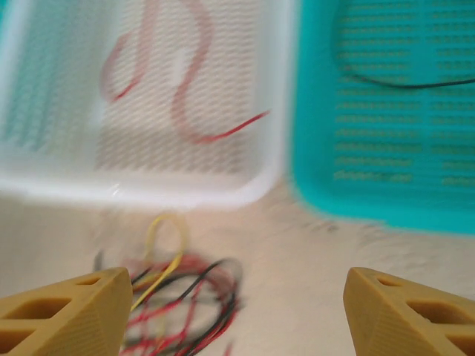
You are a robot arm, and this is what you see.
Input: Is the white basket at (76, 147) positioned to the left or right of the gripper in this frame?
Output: Left
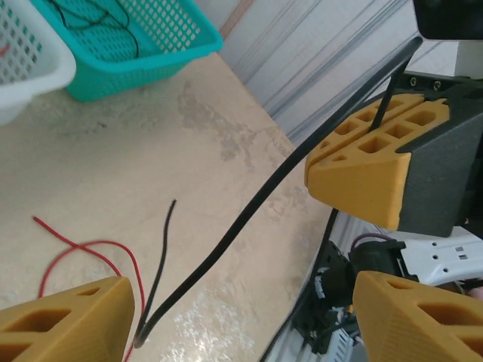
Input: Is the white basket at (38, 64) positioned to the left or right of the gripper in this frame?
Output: Left
